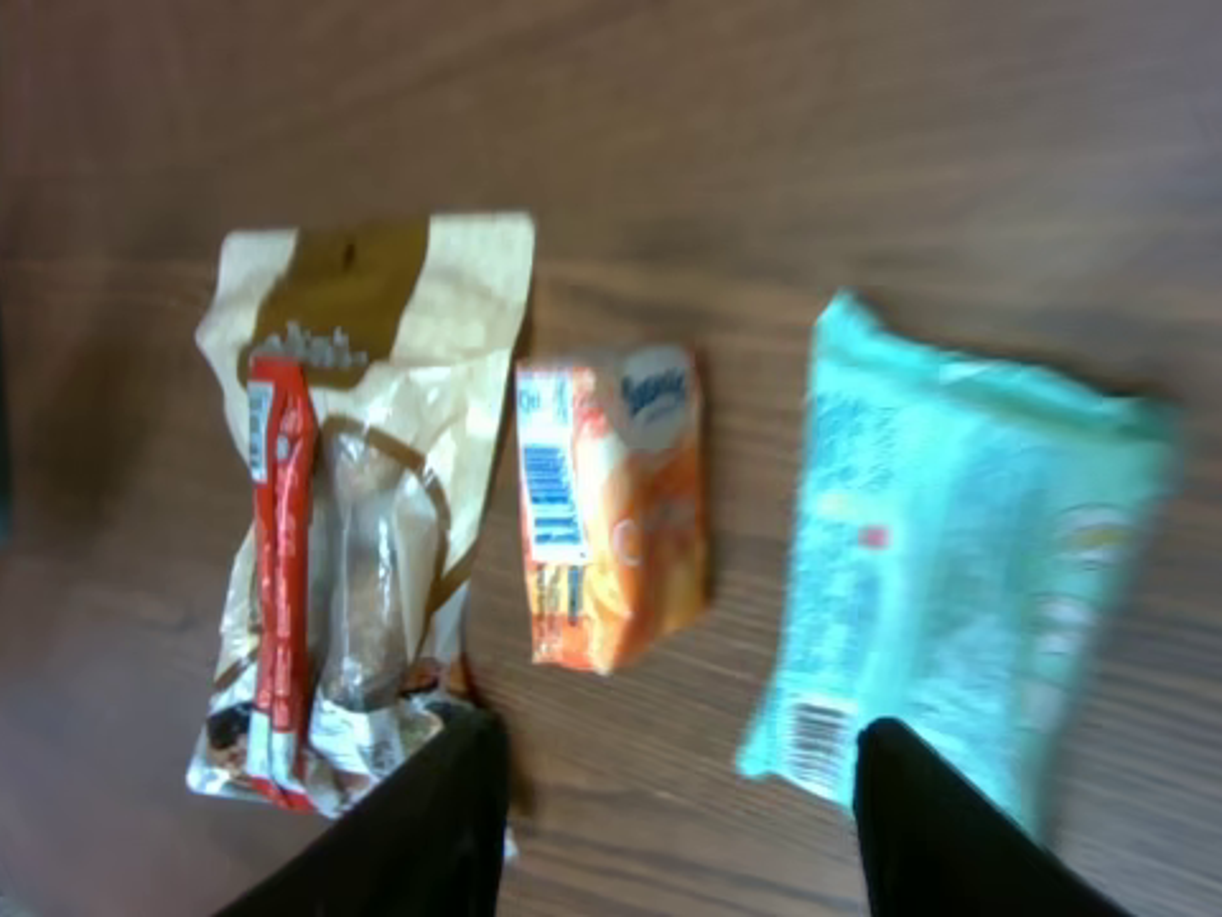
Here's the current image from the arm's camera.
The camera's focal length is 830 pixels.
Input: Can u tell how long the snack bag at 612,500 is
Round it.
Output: 0.07 m.
